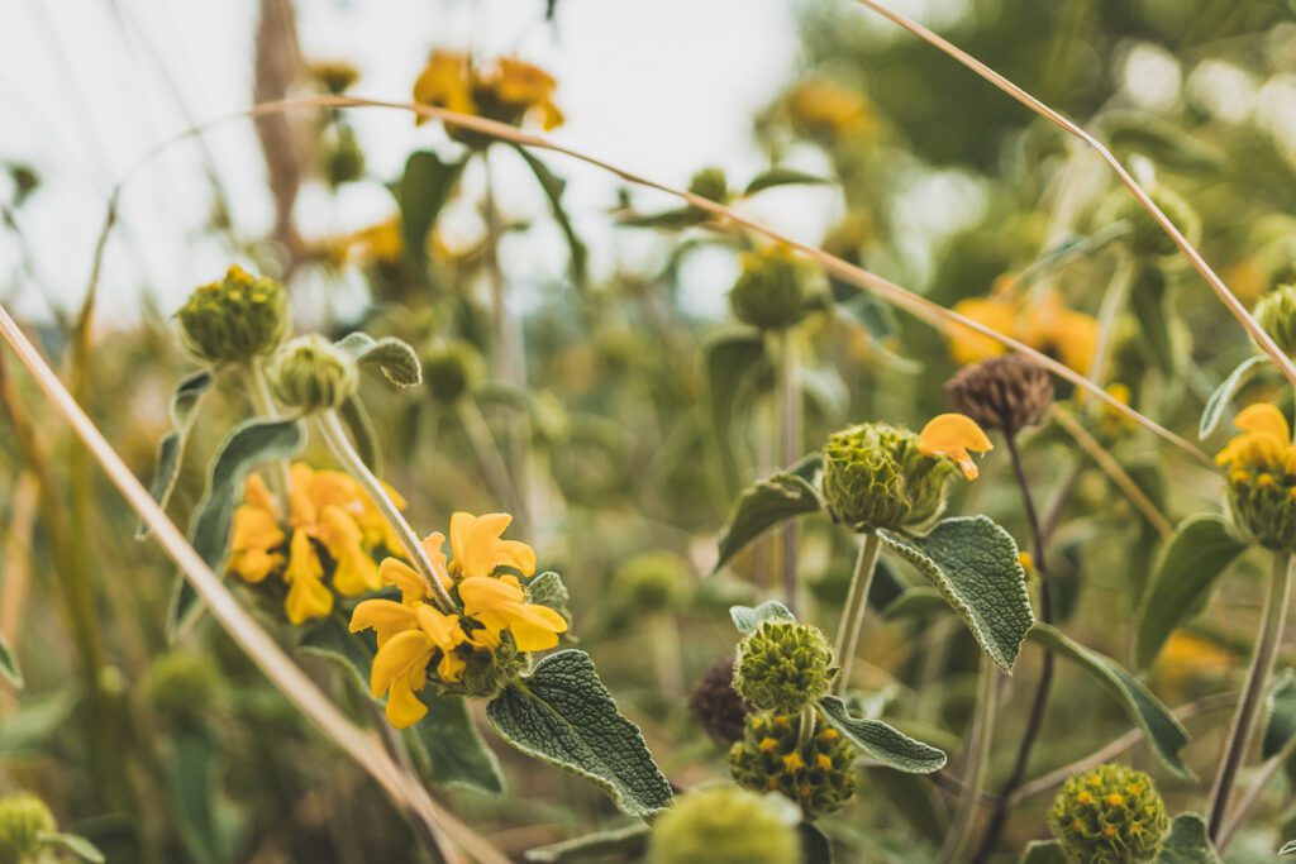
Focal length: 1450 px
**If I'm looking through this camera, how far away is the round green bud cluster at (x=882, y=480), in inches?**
15.8 in

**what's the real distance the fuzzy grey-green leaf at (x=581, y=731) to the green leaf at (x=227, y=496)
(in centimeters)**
11.9 cm

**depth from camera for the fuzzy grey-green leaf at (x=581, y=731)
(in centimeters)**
38.0 cm

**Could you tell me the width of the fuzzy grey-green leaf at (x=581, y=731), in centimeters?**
2.4 cm

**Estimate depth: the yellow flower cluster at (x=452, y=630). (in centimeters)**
37.9 cm

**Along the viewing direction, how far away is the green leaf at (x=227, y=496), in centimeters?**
40.3 cm

